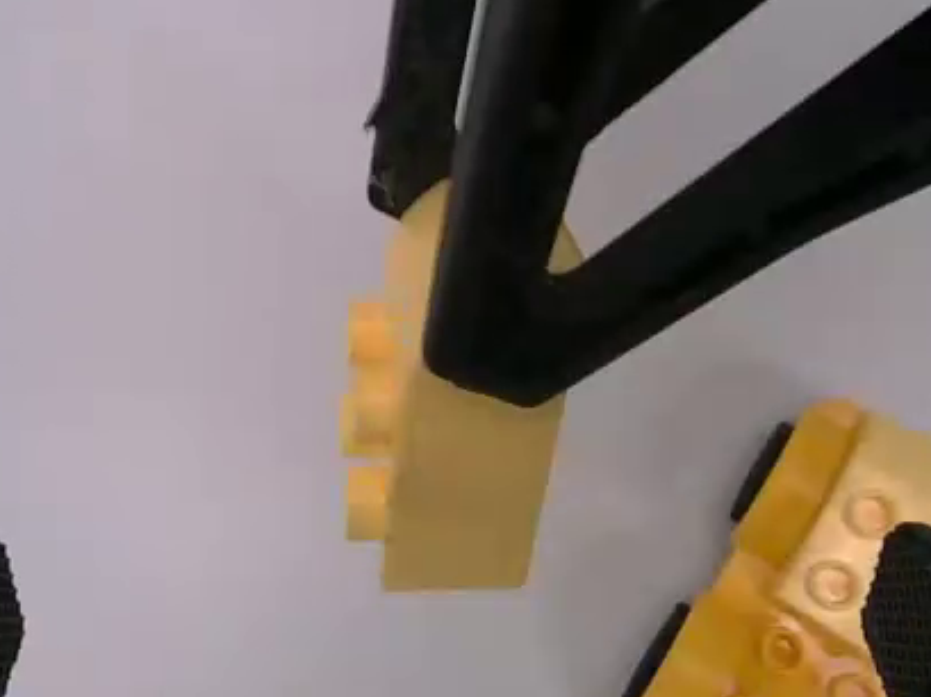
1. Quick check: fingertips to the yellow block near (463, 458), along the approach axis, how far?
1.2 cm
